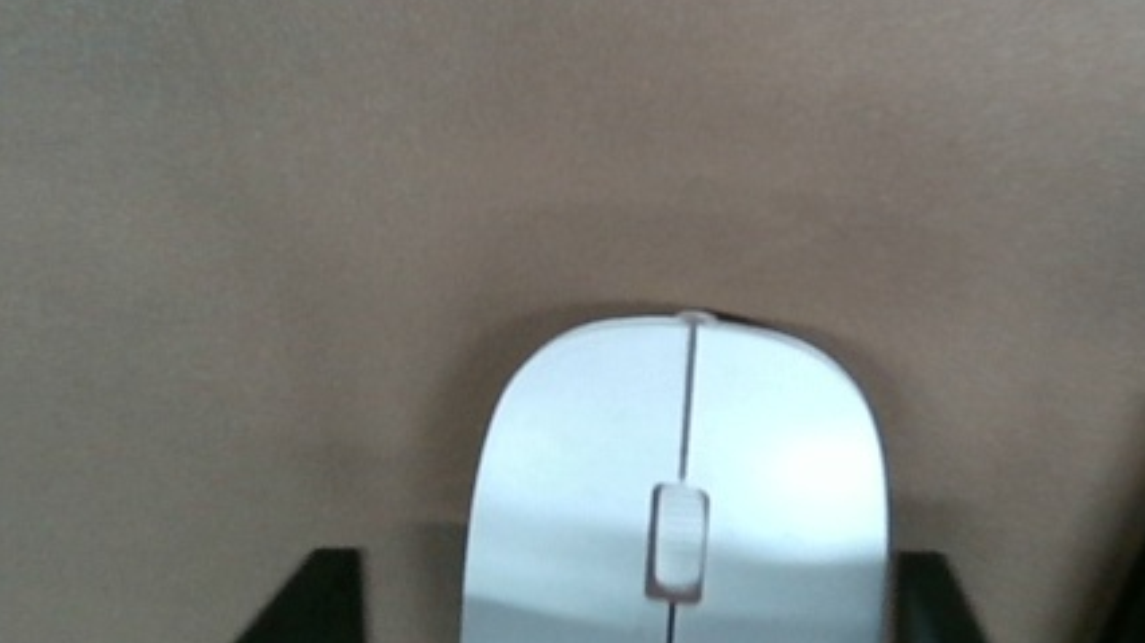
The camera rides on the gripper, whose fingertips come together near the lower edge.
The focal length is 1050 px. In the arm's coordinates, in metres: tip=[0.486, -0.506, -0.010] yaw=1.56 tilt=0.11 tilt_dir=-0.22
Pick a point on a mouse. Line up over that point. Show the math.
Mouse: at (675, 550)
Going straight down, the gripper lands at: (628, 626)
Gap right in the picture: about 0.010 m
Gap up in the picture: about 0.029 m
Picture right, in the arm's axes = (cos(yaw), sin(yaw)) = (cos(1.56), sin(1.56)) = (0.011, 1.000)
Picture up, in the arm's axes = (-sin(yaw), cos(yaw)) = (-1.000, 0.011)
Move = gap right * picture right + gap up * picture up = 0.010 * (0.011, 1.000) + 0.029 * (-1.000, 0.011) = (-0.029, 0.010) m
Goal = tip + move = (0.486, -0.506) + (-0.029, 0.010) = (0.457, -0.496) m
Distance to move = sqrt((-0.029)^2 + 0.010^2) = 0.031 m
Already lined up (within 0.02 m)? 0.031 >= 0.02, so no
